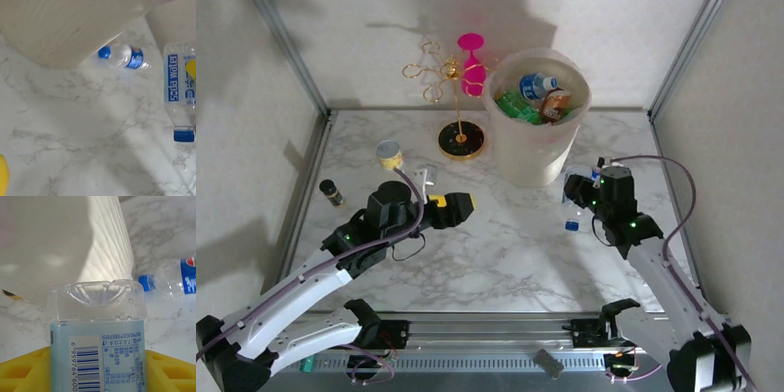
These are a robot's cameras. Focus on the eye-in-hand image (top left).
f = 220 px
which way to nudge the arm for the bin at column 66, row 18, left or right Left
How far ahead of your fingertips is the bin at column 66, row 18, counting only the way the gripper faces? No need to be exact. 0.25 m
